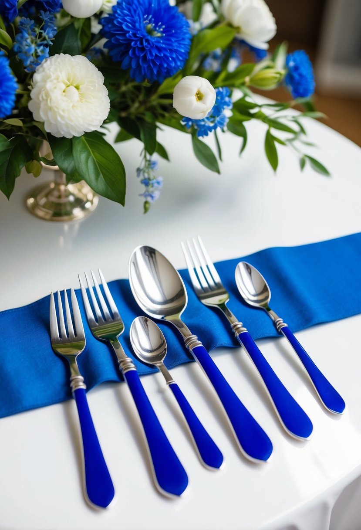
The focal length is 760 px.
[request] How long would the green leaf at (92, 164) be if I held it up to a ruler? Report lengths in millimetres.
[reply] That's around 81 millimetres.
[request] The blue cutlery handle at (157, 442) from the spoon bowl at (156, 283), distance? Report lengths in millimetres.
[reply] 166 millimetres or so.
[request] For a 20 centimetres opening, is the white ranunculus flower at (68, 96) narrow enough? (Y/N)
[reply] Y
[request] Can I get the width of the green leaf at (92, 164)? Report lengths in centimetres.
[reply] roughly 4.2 centimetres
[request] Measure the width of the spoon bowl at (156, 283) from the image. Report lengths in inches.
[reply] It measures about 1.7 inches.
